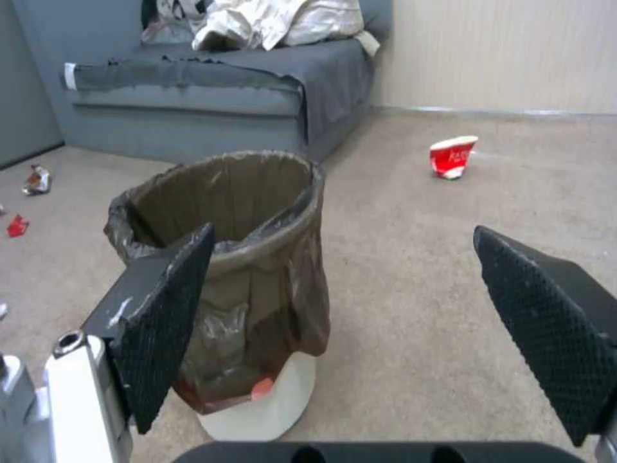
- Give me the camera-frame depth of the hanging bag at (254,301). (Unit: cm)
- 32.1 centimetres
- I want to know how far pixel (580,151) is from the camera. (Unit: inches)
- 40.0 inches
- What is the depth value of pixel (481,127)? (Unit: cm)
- 125.3 centimetres
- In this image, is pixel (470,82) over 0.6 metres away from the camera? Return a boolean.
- true
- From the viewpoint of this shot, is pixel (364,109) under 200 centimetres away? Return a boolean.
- true
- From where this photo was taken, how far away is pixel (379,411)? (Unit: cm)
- 44.2 centimetres
